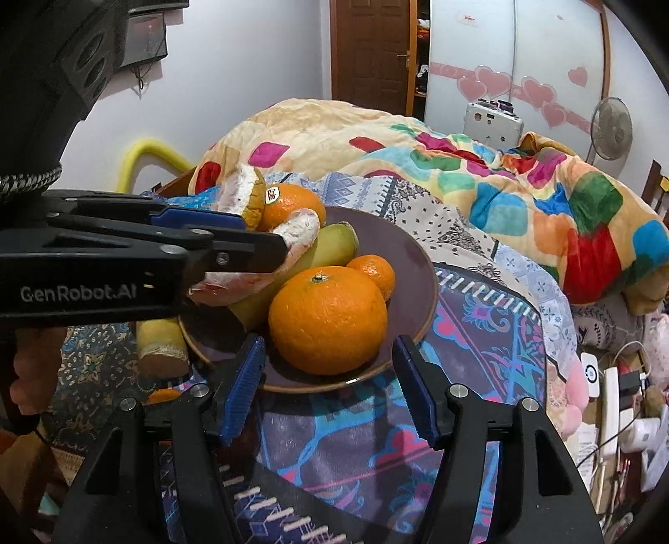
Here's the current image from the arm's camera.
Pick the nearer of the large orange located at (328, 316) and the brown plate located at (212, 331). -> the large orange
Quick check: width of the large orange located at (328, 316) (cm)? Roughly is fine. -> around 6 centimeters
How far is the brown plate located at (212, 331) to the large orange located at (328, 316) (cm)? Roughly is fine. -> around 9 centimeters
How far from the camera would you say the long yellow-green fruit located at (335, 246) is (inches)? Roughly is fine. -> around 7 inches
